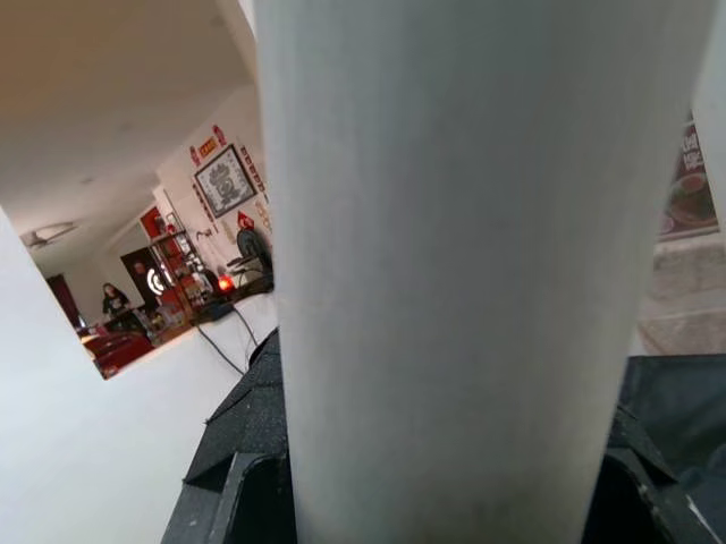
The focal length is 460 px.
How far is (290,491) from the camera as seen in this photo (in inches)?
2.46

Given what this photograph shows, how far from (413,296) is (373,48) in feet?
0.081

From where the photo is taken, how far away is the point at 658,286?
2.648 feet

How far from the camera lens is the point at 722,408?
1.492 feet

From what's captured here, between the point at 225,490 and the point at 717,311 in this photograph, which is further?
the point at 717,311

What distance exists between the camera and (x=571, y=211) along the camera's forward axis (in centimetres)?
4.6

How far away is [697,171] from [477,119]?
894 millimetres

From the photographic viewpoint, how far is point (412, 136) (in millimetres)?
44

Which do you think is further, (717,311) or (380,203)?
(717,311)

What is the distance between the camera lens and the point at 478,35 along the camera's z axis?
0.042 meters

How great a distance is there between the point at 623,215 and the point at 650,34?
17mm

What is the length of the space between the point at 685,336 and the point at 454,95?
958mm

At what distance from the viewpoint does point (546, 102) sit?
4.3 cm

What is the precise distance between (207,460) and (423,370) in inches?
1.29

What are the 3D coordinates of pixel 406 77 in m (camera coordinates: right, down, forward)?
(0.004, -0.018, 0.043)

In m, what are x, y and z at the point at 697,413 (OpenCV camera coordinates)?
(0.340, 0.148, 0.462)

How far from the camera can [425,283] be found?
1.89 inches

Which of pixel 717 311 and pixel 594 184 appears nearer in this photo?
pixel 594 184

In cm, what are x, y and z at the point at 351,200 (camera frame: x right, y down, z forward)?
(-0.1, -0.7, 4.8)

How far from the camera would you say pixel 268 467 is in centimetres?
6.0
